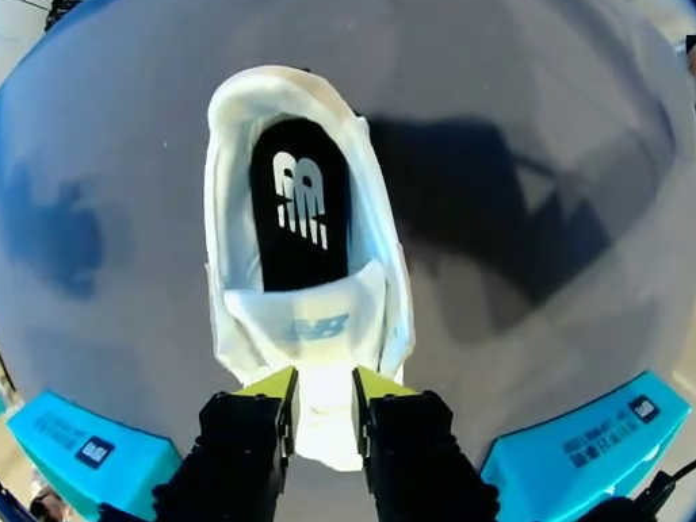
<question>camera to the raised white tongue at <309, 334> distance pls
Measure in metres. A rough figure will do.</question>
<answer>About 0.12 meters</answer>
<question>Need to know the nearer one: point <498, 49> or point <88, 329>.</question>
<answer>Point <498, 49></answer>
<question>Between point <457, 268> and point <366, 295>, which is at greater depth?</question>
<answer>Point <457, 268></answer>
<question>What is the depth value of point <144, 338> in metres? A rough figure will do.</question>
<answer>About 0.23 meters</answer>
<question>Pick the farther one: point <182, 211> or point <220, 287>.</question>
<answer>Point <182, 211></answer>
<question>Length of the straight line joining point <498, 49> and the raised white tongue at <309, 334> in metres? A rough figure will do.</question>
<answer>About 0.27 meters</answer>
